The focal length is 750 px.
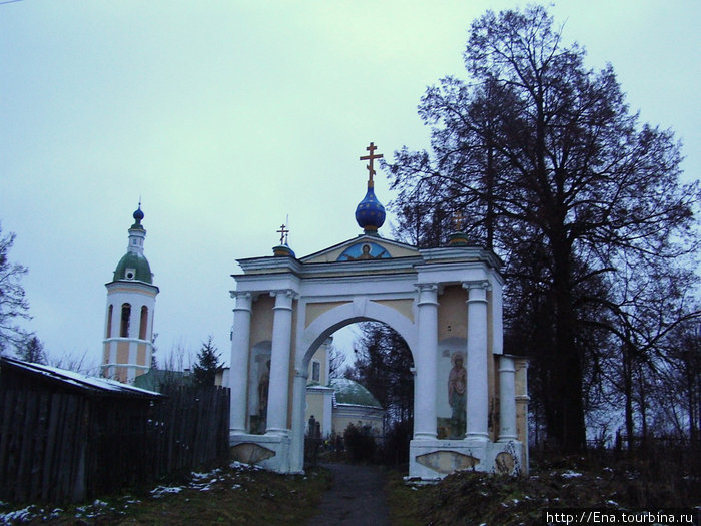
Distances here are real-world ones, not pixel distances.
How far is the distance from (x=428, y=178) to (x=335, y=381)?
29717 millimetres

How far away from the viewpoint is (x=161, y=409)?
14.1 metres

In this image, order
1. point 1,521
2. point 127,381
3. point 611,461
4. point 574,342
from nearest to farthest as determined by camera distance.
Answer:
1. point 1,521
2. point 611,461
3. point 574,342
4. point 127,381

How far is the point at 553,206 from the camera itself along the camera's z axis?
21453 mm

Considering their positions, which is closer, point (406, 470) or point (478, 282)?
point (478, 282)

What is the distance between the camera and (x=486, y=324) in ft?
55.7

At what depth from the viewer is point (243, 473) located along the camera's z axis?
653 inches

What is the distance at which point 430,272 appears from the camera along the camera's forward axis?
17391 millimetres

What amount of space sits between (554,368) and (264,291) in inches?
328

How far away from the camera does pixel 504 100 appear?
2258 centimetres

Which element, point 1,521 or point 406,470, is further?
point 406,470

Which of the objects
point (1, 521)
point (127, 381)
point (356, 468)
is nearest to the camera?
point (1, 521)

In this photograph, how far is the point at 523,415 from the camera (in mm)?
17469

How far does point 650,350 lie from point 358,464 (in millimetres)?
11534

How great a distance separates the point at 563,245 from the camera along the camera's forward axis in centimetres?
2134

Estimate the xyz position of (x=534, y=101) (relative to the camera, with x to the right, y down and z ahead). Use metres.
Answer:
(5.60, -4.91, 22.77)

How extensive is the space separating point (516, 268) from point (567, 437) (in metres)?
4.93

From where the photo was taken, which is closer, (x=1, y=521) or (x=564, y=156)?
(x=1, y=521)

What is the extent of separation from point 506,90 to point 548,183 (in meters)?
3.32

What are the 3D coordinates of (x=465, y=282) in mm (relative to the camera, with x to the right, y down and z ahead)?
(2610, 433, 17000)

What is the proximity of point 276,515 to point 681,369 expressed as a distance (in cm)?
1187

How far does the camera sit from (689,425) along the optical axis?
1978 centimetres

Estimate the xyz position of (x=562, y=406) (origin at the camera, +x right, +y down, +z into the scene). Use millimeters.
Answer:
(5987, 4048, 21109)
